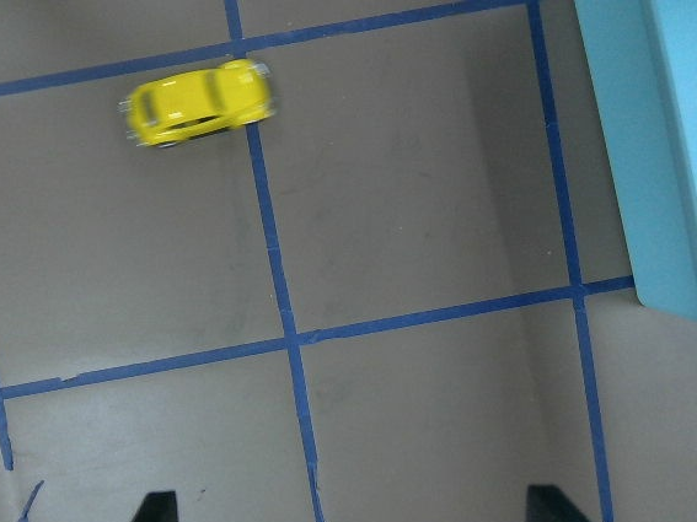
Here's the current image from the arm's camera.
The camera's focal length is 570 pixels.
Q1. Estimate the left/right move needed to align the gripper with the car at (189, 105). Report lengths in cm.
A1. Left 9.9 cm.

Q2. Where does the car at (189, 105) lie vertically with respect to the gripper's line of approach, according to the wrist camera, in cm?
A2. Up 16.9 cm.

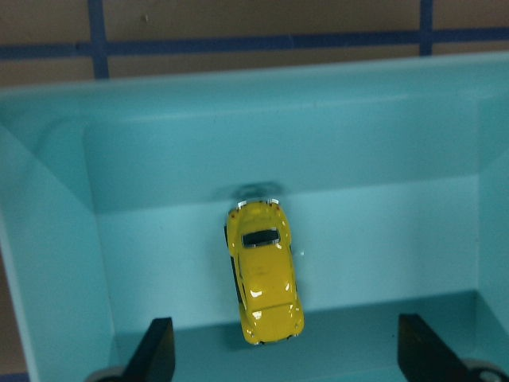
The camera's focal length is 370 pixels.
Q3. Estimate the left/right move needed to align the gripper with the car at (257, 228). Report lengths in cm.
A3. Left 1.1 cm.

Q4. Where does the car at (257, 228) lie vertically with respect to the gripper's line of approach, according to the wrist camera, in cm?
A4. Up 2.4 cm.

